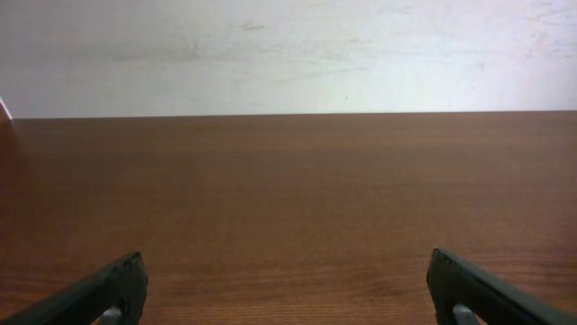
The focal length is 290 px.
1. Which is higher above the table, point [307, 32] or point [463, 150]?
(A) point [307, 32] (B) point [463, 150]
A
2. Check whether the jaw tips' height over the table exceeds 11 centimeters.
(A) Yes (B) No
A
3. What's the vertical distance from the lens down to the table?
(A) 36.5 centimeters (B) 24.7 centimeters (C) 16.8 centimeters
B
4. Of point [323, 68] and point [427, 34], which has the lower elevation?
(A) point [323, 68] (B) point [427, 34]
A
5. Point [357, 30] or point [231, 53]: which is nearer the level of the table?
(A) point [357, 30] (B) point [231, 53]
B
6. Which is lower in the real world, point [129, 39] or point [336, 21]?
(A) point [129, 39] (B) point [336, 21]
A
